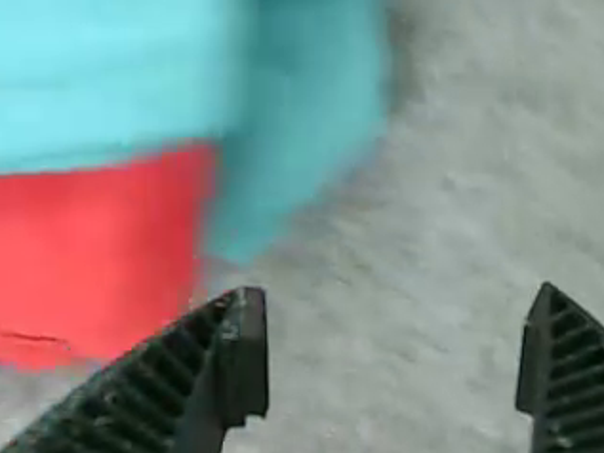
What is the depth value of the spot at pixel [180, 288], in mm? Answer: Depth: 185 mm.
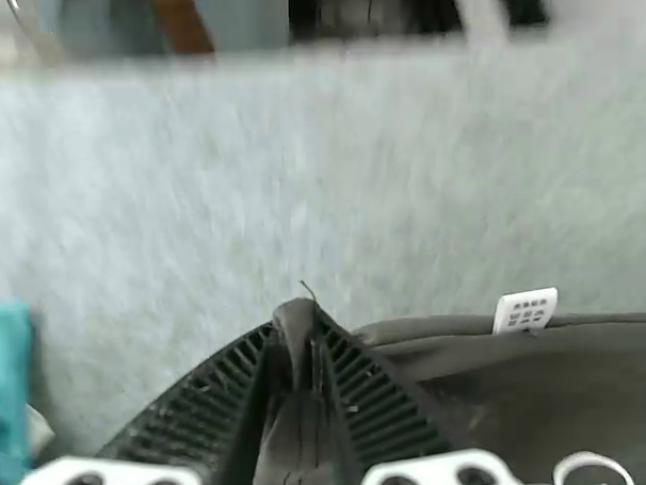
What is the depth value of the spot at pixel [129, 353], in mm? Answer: Depth: 268 mm.
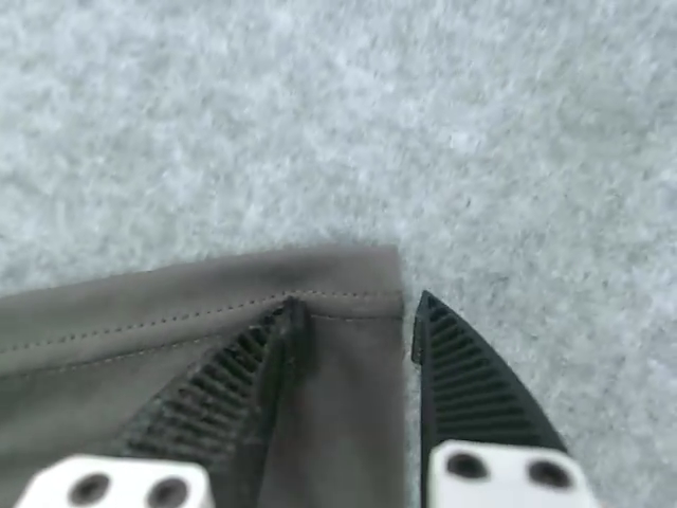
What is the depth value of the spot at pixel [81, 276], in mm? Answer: Depth: 113 mm.
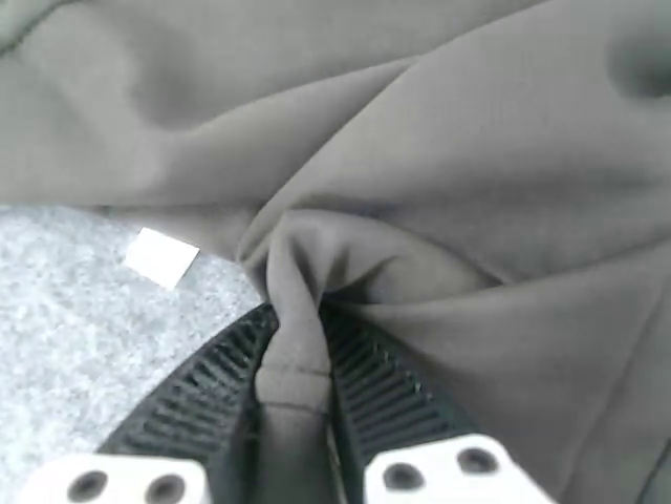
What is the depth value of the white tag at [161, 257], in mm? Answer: Depth: 123 mm.
